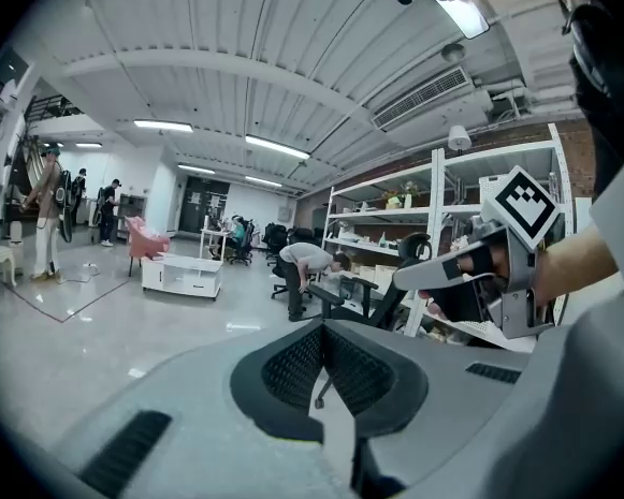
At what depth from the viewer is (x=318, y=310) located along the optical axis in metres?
2.286

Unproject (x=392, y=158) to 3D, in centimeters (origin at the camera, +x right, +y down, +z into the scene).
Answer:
(132.9, -151.3, 227.2)

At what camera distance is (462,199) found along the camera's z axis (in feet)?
4.287

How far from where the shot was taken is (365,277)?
192.3cm

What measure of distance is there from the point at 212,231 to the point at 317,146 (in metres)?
2.902

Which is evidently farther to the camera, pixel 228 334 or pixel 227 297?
pixel 227 297

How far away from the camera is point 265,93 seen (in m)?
1.701

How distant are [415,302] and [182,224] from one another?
6.927 meters

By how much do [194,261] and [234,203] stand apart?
385.1cm

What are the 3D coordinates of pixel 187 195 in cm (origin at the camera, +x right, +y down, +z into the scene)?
(-460.0, -190.1, 500.0)

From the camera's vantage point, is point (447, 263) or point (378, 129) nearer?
point (447, 263)

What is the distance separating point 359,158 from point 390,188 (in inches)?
67.46

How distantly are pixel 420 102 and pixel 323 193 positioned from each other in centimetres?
379.6

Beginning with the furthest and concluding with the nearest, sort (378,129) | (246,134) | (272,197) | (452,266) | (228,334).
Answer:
(272,197), (246,134), (378,129), (228,334), (452,266)

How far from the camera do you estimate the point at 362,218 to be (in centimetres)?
227.7

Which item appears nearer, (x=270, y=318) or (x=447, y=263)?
(x=447, y=263)

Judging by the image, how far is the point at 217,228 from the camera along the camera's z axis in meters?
3.437

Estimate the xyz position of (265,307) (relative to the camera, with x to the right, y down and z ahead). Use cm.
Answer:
(-61.8, 77.7, 208.8)

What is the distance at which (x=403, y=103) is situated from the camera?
1236 millimetres

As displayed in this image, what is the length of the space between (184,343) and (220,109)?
3335mm

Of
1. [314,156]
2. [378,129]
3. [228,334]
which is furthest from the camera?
[314,156]

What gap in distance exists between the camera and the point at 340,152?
3.148 meters

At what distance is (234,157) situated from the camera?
4.087 meters
